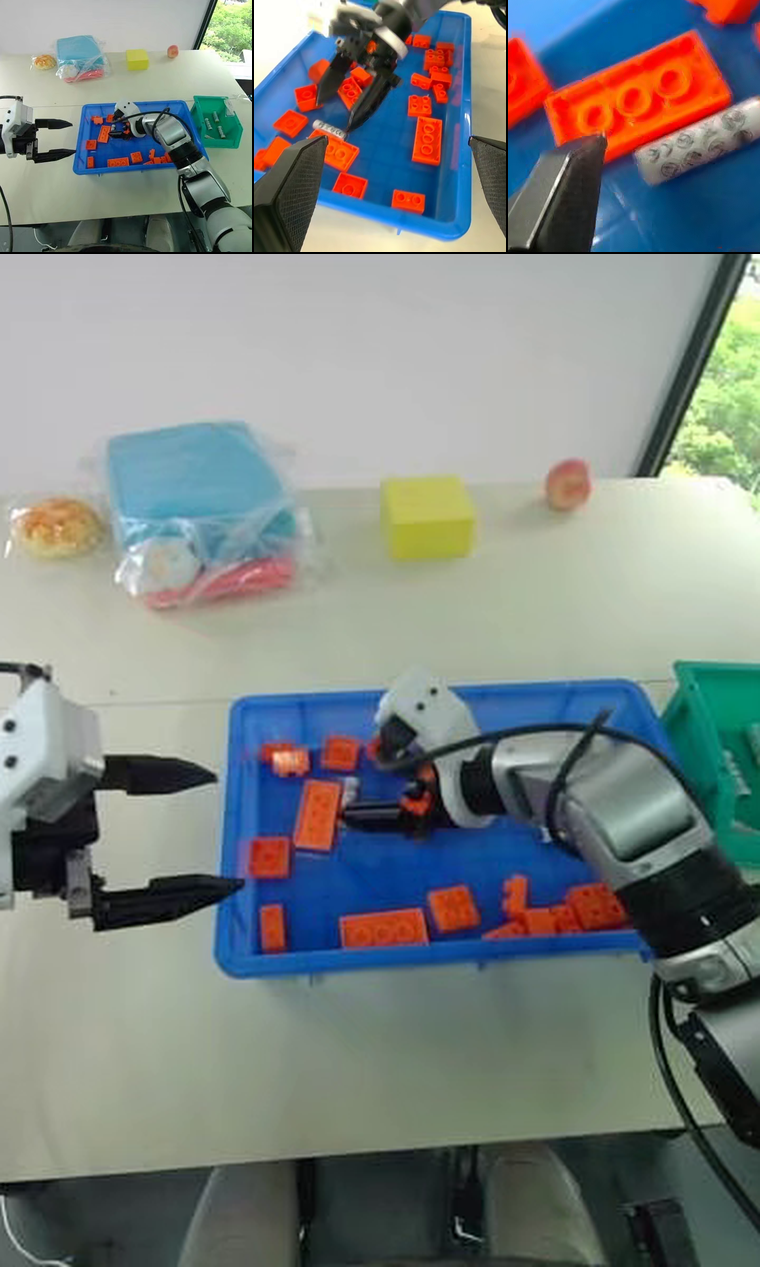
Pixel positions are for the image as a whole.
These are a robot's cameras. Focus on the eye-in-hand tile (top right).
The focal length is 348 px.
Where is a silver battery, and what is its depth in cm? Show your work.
Position in the image: (702, 140)
Opposite edges: (696, 122), (713, 160)
Apparent size = √((713 − 696)² + (160 − 122)²) = 42 px
True size ≈ 1.5 cm
Depth = focal length × true size / apparent size = 348 × 1.5 / 42 = 12.4 cm
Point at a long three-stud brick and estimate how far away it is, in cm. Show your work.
Position in the image: (640, 98)
Opposite edges: (556, 138), (715, 66)
Apparent size = √((715 − 556)² + (138 − 66)²) = 175 px
True size ≈ 6.5 cm
Depth = focal length × true size / apparent size = 348 × 6.5 / 175 = 12.9 cm
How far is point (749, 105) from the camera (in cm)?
12.4
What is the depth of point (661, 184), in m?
0.129
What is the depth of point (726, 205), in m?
0.122
